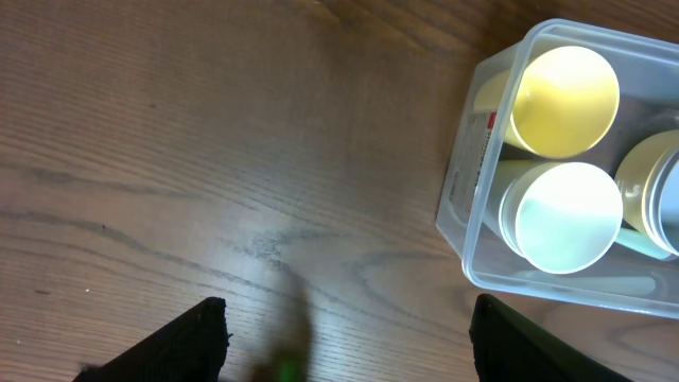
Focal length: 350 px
For the fingers to point right at the yellow cup at <567, 102>, the wrist-cam view says move up.
Centering the claw on the container at <642, 57> means moving it 20.6 centimetres right and 5.2 centimetres up.
The lateral shift required before the jaws line up with the yellow cup at <567, 102> is 17.8 centimetres right.
The fingertips would draw level with the yellow cup at <567, 102> after a forward move of 20.3 centimetres.
